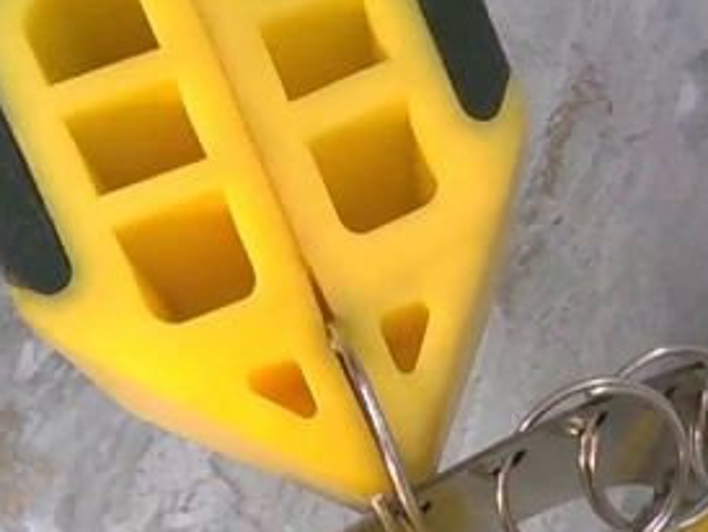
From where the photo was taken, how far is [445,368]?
0.309 feet

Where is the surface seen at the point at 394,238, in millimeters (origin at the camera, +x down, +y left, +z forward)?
(-2, -4, 94)

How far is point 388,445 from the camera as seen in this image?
9.2cm

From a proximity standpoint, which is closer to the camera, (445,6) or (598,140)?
(445,6)

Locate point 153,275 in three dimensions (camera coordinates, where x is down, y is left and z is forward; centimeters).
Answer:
(0.1, 1.9, 9.7)

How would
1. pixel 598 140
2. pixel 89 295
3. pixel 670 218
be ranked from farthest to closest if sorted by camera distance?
pixel 598 140
pixel 670 218
pixel 89 295

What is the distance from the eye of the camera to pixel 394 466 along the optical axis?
0.09 metres

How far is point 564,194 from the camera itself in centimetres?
35.3

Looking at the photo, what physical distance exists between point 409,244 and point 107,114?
3.0cm

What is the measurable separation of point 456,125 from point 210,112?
0.02 m

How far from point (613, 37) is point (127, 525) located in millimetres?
262

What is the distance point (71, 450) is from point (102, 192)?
22.6cm

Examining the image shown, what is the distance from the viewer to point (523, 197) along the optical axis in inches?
13.94

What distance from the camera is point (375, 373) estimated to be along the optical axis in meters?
0.09

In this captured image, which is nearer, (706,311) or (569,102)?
(706,311)

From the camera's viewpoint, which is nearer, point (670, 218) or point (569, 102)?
point (670, 218)

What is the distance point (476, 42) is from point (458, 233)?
0.02 m

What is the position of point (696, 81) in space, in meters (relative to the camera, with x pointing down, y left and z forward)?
(-0.072, -0.134, 0.385)

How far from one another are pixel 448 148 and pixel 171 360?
0.03 metres

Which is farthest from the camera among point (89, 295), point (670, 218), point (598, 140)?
point (598, 140)

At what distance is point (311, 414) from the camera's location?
0.312 ft

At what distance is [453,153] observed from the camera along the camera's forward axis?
0.10 metres

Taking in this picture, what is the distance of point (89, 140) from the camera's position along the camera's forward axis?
0.10m
